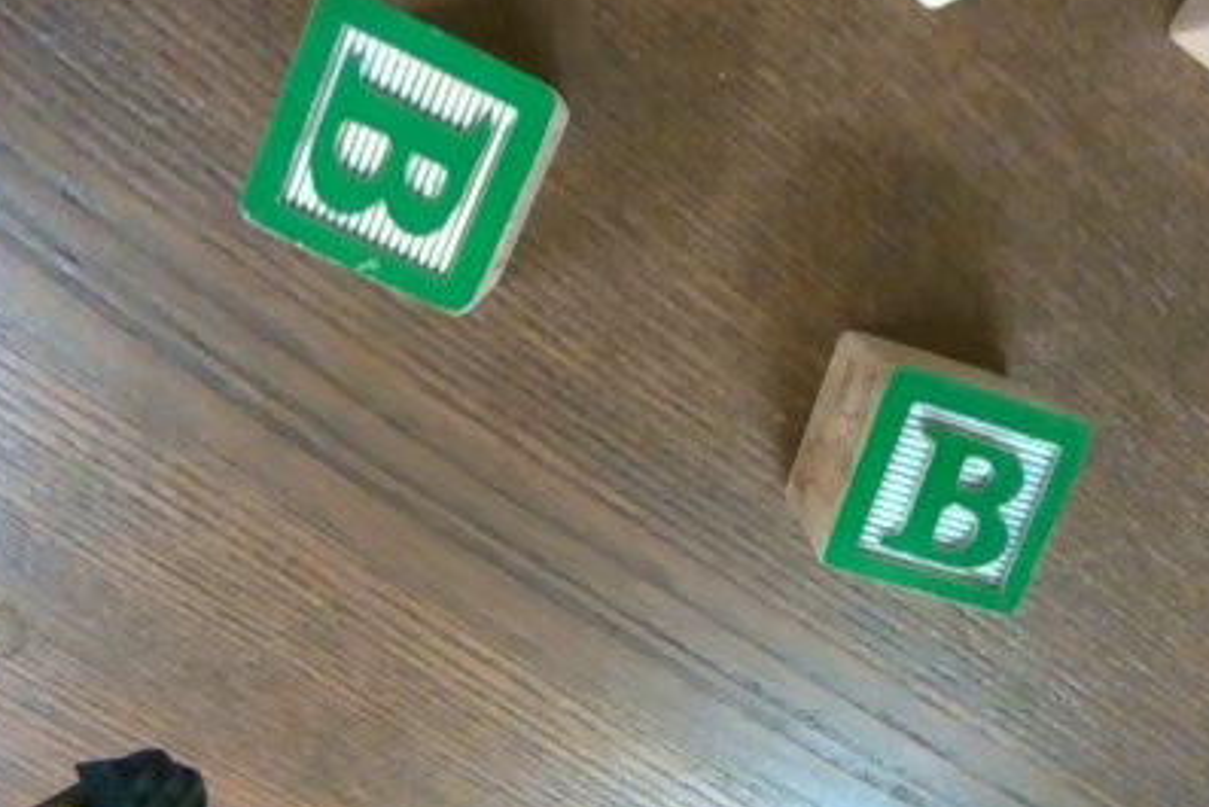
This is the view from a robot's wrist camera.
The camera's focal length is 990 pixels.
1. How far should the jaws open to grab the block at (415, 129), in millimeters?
roughly 32 mm
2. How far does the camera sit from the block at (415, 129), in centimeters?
roughly 12.0 cm
